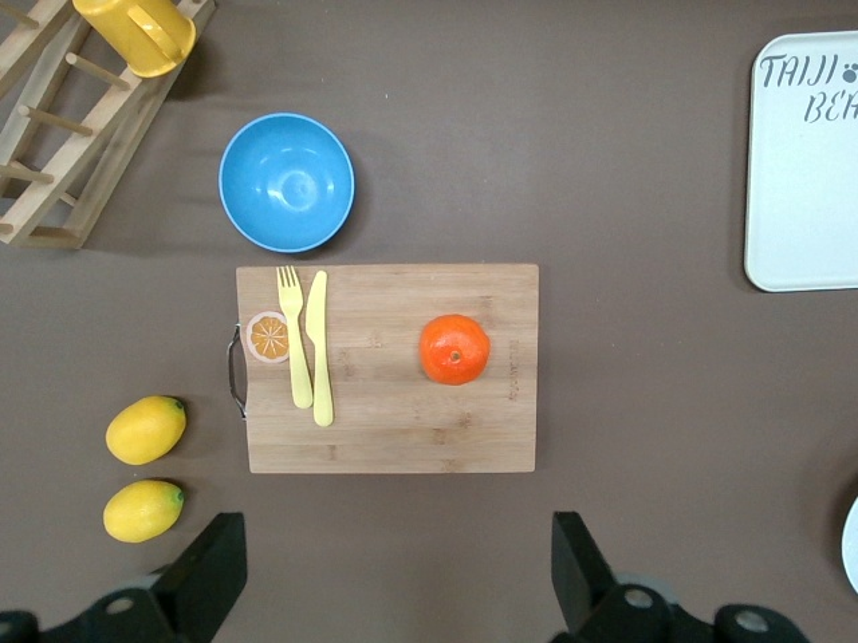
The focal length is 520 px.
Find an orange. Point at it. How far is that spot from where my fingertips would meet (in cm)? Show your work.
Where the fingertips would meet: pixel (400, 523), depth ≈ 16.4 cm
Orange: pixel (453, 342), depth ≈ 51.4 cm
Forward = object depth - fingertip depth = 51.4 - 16.4 = 35.0 cm
Right of the fingertips ≈ 3.1 cm
Down from the fingertips ≈ -4.8 cm
Total distance = sqrt(forward^2 + right^2 + down^2) = sqrt(35.0^2 + 3.1^2 + (-4.8)^2) = 35.5 cm
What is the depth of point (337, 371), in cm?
57.6
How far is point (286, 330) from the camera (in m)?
0.566
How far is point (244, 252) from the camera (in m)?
0.571
